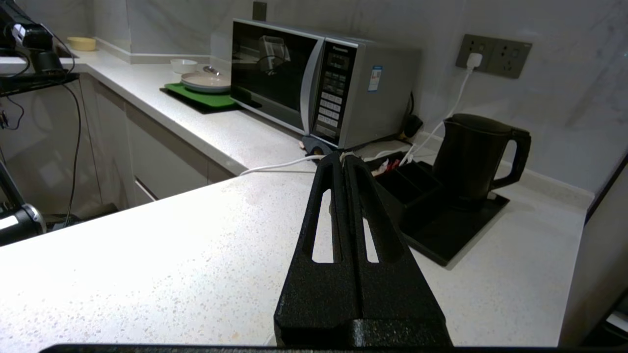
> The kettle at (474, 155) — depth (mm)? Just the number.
666
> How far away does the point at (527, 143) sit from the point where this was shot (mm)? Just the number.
669
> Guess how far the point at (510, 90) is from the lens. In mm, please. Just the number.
859
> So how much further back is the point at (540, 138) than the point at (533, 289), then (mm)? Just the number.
327
